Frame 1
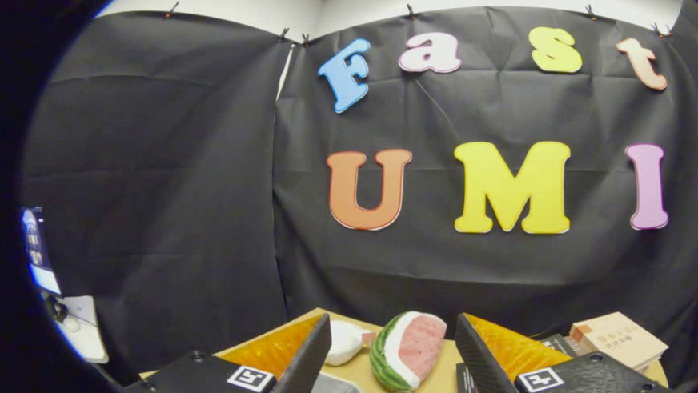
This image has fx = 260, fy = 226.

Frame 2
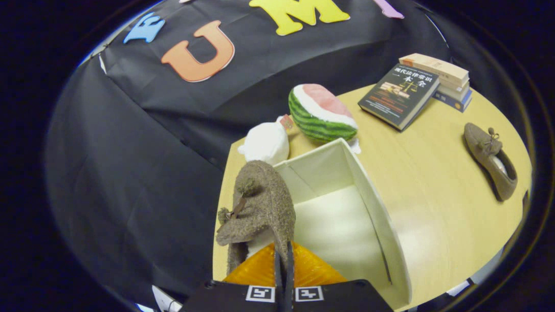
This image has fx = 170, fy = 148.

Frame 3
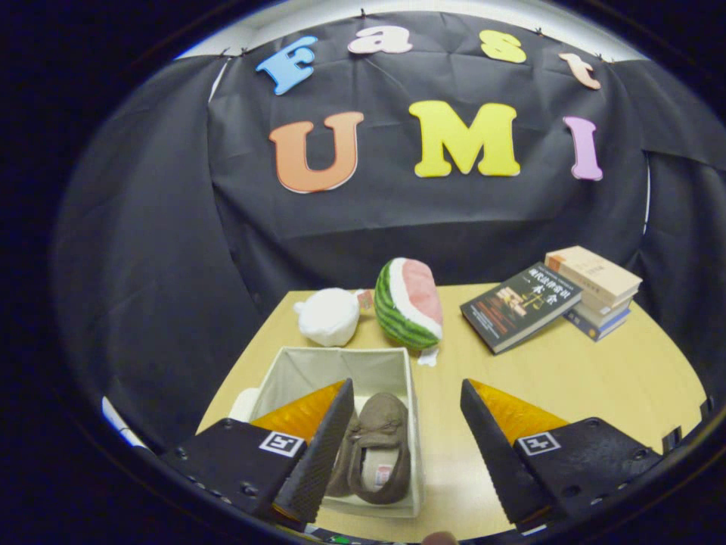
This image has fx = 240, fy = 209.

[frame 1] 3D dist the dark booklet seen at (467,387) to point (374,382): 9 inches
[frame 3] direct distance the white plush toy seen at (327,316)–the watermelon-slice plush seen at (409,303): 7 inches
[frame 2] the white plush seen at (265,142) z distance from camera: 17 inches
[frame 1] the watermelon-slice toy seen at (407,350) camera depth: 17 inches
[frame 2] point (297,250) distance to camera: 4 inches
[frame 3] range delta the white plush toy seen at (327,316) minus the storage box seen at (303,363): 6 inches
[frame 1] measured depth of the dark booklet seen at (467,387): 13 inches
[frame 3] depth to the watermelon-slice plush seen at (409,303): 18 inches
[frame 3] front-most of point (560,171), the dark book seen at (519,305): The dark book seen at (519,305)
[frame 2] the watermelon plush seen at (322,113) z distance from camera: 15 inches
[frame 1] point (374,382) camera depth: 18 inches
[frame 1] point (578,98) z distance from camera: 19 inches
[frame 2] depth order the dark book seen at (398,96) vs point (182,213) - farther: Point (182,213)
